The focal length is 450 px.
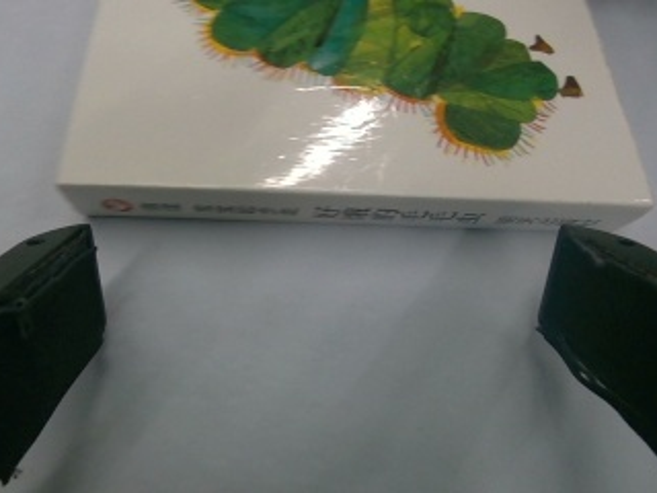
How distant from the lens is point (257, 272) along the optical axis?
4.11 inches

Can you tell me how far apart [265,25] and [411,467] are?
0.108 m

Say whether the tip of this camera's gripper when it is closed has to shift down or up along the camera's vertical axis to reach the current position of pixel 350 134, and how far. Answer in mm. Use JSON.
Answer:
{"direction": "up", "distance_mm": 28}

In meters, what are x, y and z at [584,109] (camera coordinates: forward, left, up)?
(0.115, -0.063, 0.034)

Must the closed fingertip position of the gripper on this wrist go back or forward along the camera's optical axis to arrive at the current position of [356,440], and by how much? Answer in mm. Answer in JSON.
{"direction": "back", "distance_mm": 18}

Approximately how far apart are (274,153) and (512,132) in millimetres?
57

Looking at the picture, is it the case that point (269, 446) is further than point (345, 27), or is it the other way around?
point (345, 27)

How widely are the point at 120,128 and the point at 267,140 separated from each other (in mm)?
33

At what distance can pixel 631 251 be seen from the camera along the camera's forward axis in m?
0.077

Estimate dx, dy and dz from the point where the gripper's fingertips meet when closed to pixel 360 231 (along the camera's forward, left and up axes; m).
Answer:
(0.000, -0.007, 0.006)

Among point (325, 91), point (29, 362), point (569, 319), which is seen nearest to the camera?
point (29, 362)

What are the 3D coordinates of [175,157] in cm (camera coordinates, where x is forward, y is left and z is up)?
(9.6, 3.4, 2.0)

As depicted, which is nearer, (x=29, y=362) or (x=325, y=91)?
(x=29, y=362)

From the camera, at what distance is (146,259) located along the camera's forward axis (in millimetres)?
102

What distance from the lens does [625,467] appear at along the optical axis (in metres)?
0.099

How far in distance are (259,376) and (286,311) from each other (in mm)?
16

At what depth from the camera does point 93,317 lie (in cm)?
7.8

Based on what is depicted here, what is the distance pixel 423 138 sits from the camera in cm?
10.6

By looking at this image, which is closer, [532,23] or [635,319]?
[635,319]

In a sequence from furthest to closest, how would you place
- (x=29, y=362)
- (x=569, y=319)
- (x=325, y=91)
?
(x=325, y=91)
(x=569, y=319)
(x=29, y=362)

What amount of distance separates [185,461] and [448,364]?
60mm

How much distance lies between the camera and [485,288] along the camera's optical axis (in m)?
0.111

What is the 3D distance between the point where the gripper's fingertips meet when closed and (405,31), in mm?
60

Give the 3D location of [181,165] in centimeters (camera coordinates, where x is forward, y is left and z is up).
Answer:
(9.6, 3.2, 1.8)

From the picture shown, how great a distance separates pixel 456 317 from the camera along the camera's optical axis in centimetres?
10.7

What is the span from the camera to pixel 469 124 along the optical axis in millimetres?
109

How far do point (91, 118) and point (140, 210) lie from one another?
0.076ft
